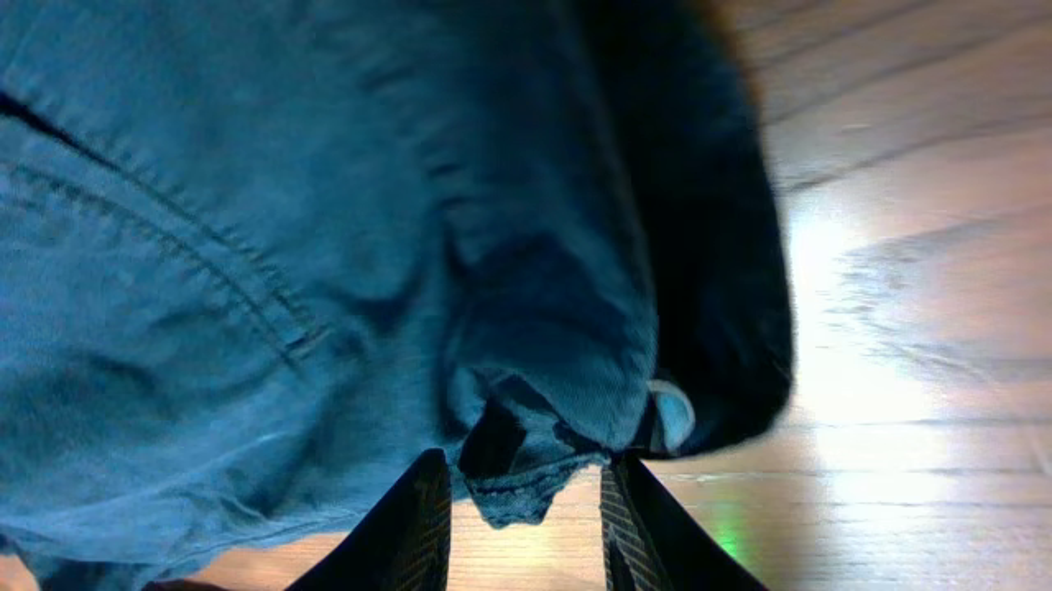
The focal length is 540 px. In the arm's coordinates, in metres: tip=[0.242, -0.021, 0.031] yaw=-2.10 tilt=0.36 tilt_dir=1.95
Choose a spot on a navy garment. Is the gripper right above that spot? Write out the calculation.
Navy garment: pixel (370, 207)
Spot straight below the gripper: (548, 379)
Gap right in the picture ≈ -0.042 m
Gap up in the picture ≈ 0.029 m
Picture right, in the arm's axes = (cos(yaw), sin(yaw)) = (cos(-2.10), sin(-2.10)) = (-0.505, -0.863)
Picture up, in the arm's axes = (-sin(yaw), cos(yaw)) = (0.863, -0.505)
Move = gap right × picture right + gap up × picture up = -0.042 × (-0.505, -0.863) + 0.029 × (0.863, -0.505) = (0.046, 0.022) m
New position = tip + move = (0.242, -0.021) + (0.046, 0.022) = (0.288, 0.001) m
Distance to move = √(0.046² + 0.022²) = 0.051 m
Lined up (within 0.02 m)? 0.051 ≥ 0.02, so no
